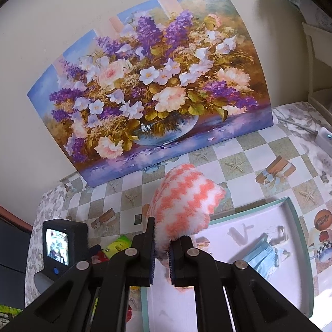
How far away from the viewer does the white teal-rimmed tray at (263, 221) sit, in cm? In camera coordinates, the white teal-rimmed tray at (263, 221) has a depth of 22.9 centimeters.
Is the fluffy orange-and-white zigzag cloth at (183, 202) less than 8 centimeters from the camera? No
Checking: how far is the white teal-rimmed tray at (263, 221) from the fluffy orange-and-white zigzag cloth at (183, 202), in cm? Measured point to point, the white teal-rimmed tray at (263, 221) and the fluffy orange-and-white zigzag cloth at (183, 202) are 20.7 centimeters apart.
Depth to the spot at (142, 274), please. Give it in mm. The distance from the camera to the spot at (142, 274) is 62 millimeters.
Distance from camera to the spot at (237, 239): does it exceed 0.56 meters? No
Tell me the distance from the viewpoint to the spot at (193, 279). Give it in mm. Looking through the camera, the spot at (193, 279) is about 61 millimeters away.
